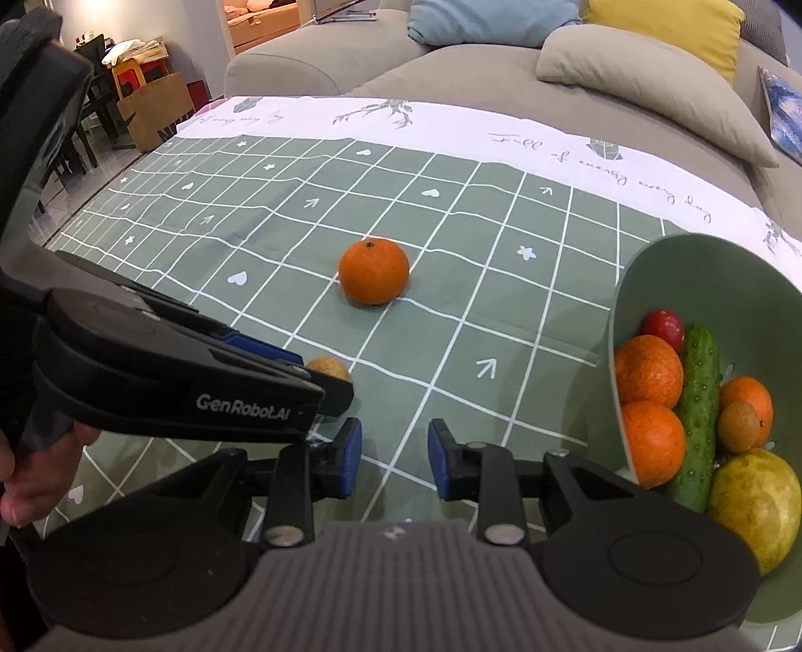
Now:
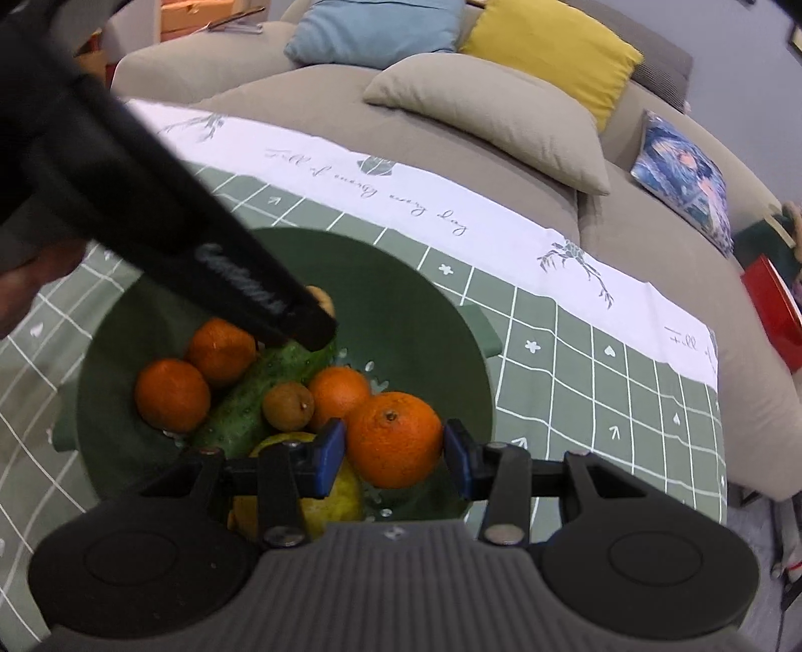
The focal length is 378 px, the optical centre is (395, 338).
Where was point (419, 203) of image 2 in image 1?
[666, 190]
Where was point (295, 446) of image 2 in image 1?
on the gripper
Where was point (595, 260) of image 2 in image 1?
[790, 236]
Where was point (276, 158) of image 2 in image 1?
[507, 143]
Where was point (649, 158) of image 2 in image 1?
[781, 120]
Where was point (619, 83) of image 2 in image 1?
[734, 42]
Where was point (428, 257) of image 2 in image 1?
hidden
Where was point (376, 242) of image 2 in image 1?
[663, 235]
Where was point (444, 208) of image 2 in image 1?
[685, 194]
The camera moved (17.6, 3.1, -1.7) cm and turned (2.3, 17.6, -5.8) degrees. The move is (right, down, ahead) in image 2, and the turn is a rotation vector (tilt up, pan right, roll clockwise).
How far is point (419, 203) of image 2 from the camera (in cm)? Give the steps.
Same point in image 1: (666, 190)
Lens distortion: too large to triangulate
Estimated depth ≈ 41.1 cm
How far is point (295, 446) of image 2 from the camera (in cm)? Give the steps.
Same point in image 1: it moves with the camera, so can't triangulate
Estimated depth ≈ 10.0 cm
